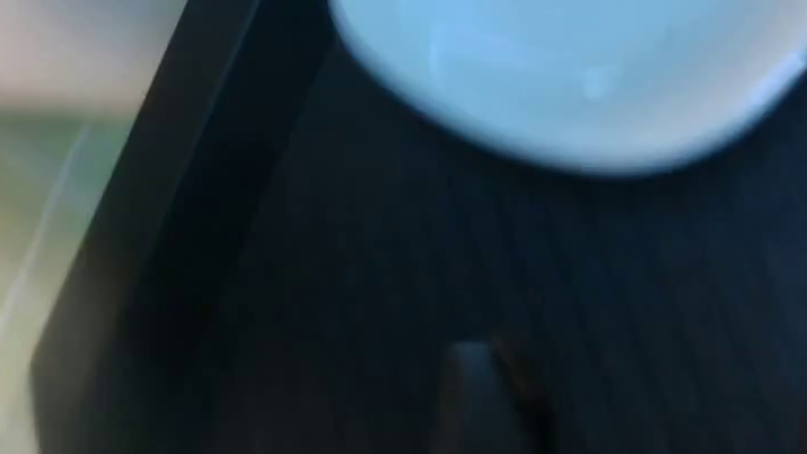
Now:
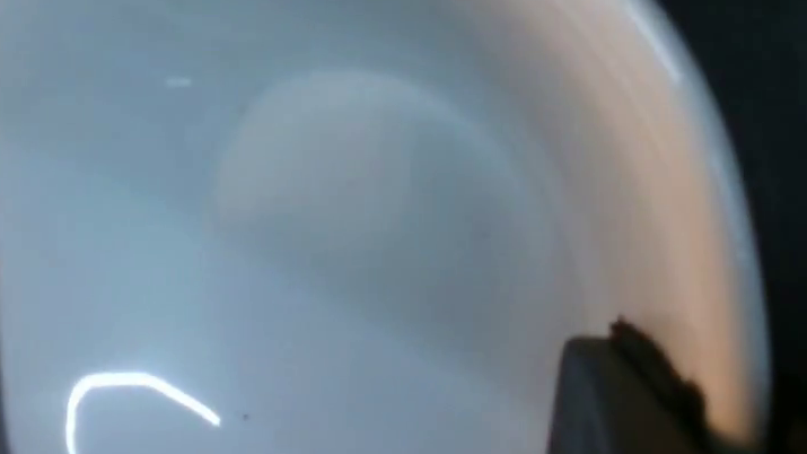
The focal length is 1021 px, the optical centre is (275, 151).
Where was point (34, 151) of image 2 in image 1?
out of view
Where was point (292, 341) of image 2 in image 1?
[533, 48]
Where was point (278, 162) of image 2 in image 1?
out of view
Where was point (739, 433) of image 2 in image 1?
on the gripper
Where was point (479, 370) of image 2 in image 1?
[663, 47]
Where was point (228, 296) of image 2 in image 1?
[487, 26]
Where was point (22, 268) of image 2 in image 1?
[349, 6]
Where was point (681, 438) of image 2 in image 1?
on the gripper
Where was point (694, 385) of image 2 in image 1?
on the gripper
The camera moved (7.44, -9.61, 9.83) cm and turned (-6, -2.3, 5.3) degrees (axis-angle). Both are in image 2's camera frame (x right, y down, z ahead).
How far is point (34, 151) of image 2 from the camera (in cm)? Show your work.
In image 1: out of view, so can't triangulate
Estimated depth ≈ 18.5 cm
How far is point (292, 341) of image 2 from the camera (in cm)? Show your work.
In image 1: (533, 48)
Lens distortion: small
Without the rotation = (533, 48) rotated by (6, 2.3, -5.3) degrees = (566, -89)
Parallax in y = -89 - 341 = -430 px
Pixels from centre = -89 - 151 = -240 px
Depth = (focal length · move down - pixels from centre · move ahead) / parallax = (1021 · (-9.61) - (-240) · 9.83) / (-430) = (-9811.81 - (-2359.2)) / (-430) = -7452.61 / (-430) = 17.3 cm
